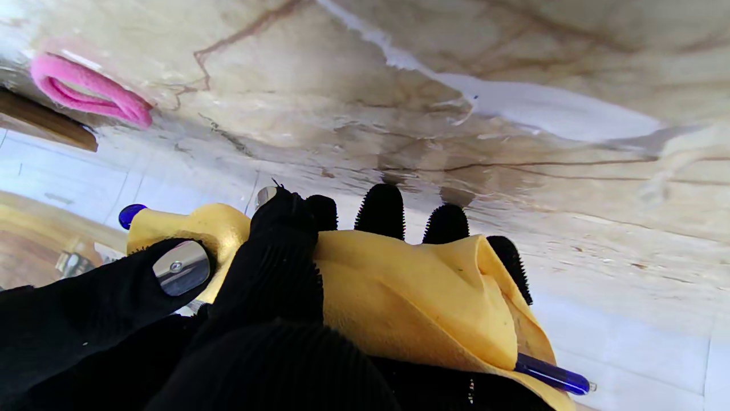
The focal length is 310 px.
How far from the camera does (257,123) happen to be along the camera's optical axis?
0.11 metres

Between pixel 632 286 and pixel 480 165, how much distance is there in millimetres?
164

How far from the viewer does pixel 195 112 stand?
0.12 meters

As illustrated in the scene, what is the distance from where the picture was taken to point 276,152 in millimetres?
143

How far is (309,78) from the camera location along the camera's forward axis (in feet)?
0.23

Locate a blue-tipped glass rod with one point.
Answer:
(550, 373)

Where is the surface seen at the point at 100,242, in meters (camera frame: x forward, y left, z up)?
(0.654, 0.542, -0.055)

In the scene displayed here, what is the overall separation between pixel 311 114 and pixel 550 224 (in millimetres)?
95

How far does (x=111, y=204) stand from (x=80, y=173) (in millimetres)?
137

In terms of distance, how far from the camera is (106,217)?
67.1cm

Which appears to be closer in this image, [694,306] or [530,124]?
[530,124]

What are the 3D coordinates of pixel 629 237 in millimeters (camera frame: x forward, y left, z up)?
(104, -92, -7)

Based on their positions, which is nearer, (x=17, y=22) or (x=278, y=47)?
(x=278, y=47)

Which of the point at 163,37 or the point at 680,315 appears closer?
the point at 163,37

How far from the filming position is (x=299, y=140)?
0.12 m

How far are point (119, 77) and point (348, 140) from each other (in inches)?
3.47

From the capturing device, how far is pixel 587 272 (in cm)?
18.0

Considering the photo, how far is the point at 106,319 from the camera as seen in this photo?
0.09 meters
